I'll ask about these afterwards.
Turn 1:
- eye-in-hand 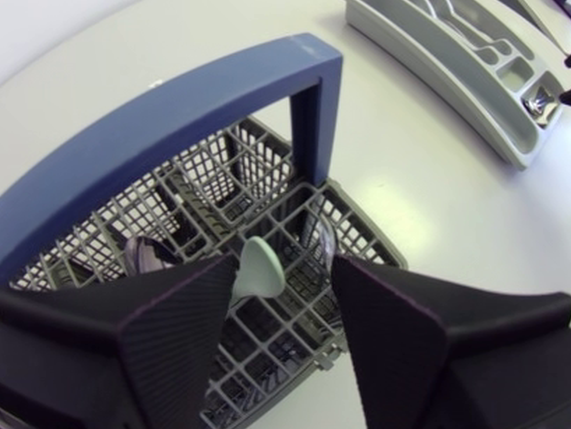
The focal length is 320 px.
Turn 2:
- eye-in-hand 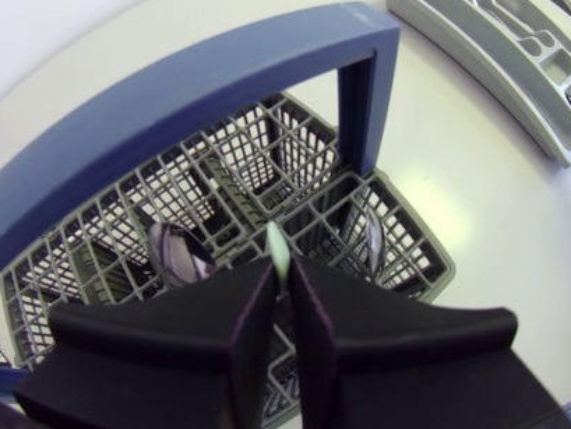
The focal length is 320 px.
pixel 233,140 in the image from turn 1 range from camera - 17.8 cm
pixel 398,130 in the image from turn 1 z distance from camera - 33.4 cm
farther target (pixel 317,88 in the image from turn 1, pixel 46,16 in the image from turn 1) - Pixel 46,16 in the image from turn 1
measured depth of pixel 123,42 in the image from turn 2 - 38.5 cm
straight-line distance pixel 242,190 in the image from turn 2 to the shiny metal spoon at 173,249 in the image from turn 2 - 4.9 cm
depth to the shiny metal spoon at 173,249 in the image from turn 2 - 11.2 cm
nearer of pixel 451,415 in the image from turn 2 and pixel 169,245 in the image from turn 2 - Pixel 451,415 in the image from turn 2
